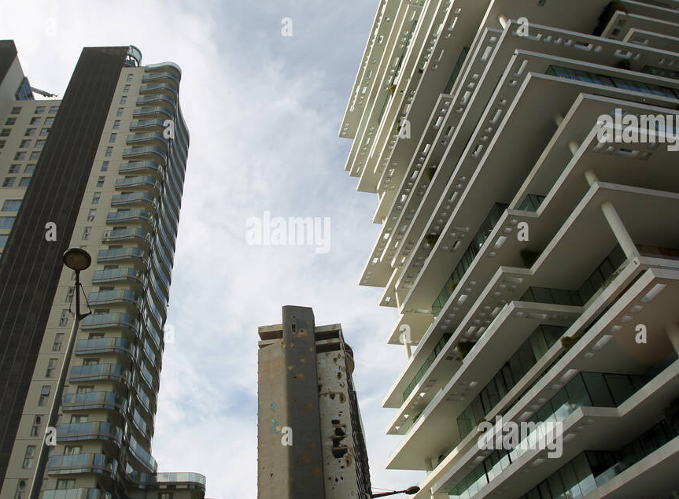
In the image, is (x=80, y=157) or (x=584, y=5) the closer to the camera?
(x=584, y=5)

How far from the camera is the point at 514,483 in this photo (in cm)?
2966

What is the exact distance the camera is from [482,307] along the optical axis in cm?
3294

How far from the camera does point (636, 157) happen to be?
28.6 meters

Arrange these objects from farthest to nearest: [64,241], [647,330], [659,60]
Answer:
[64,241] → [659,60] → [647,330]

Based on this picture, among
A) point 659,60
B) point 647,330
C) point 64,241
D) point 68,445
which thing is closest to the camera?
point 647,330

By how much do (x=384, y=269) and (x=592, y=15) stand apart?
81.3 ft

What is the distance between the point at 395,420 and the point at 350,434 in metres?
34.6

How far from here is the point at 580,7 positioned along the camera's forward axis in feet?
126

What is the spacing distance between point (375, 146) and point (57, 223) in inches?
1513

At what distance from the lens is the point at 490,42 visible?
3510 cm

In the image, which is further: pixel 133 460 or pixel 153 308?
pixel 153 308

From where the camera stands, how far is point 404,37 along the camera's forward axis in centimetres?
4936

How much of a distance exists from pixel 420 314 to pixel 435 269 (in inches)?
230

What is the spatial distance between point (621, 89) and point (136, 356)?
49.8 m

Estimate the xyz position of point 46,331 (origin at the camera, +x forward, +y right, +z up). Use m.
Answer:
(54.30, -30.03, -8.44)

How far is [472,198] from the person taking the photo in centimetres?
3740

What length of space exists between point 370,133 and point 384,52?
7.54 meters

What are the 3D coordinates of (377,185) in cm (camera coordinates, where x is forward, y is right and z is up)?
(5541, 356, 623)

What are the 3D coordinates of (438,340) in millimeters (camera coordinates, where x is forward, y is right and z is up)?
(39553, 6831, -6400)

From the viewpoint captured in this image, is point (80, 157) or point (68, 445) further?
point (80, 157)

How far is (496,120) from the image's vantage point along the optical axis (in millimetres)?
34184

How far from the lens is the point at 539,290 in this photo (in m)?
32.1
